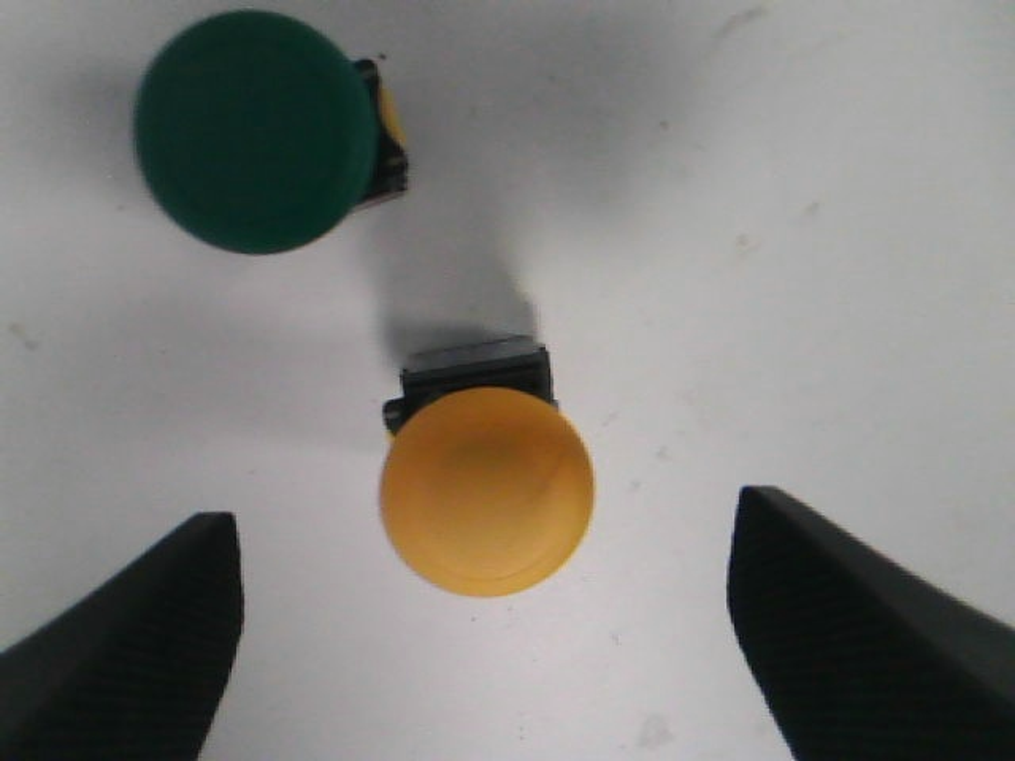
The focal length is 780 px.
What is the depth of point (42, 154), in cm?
20.4
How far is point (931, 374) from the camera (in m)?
0.222
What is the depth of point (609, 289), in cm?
21.5
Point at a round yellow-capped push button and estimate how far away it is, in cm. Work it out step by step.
Location: (487, 487)
Edge pixels: (379, 492), (595, 492)
Span in pixels = 595 - 379 = 216 px
Real span ≈ 4.0 cm
Depth = focal length × real span / span in pixels = 780 × 4.0 / 216 = 14.4 cm
